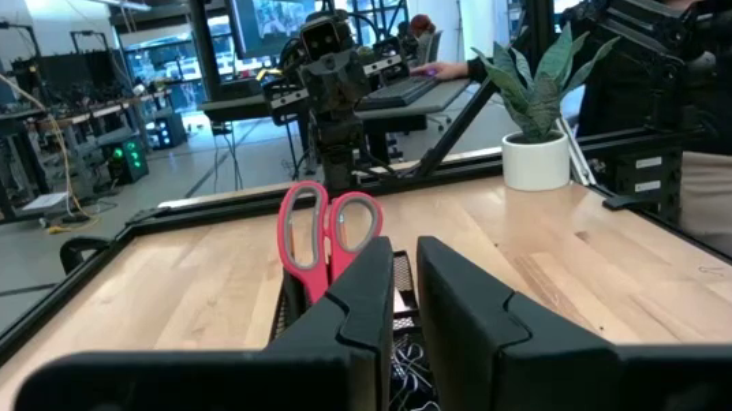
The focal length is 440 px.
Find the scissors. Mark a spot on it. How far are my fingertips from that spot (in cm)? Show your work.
Where the fingertips would meet: at (399, 251), depth ≈ 11.0 cm
Scissors: at (320, 272), depth ≈ 30.0 cm
Ahead = object depth - fingertip depth = 30.0 - 11.0 = 19.0 cm
Right of the fingertips ≈ -3.6 cm
Down from the fingertips ≈ 4.8 cm
Distance = sqrt(ahead^2 + right^2 + down^2) = sqrt(19.0^2 + (-3.6)^2 + 4.8^2) = 19.9 cm
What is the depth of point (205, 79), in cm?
141.4
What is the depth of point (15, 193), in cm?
397.3
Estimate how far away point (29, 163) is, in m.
4.013
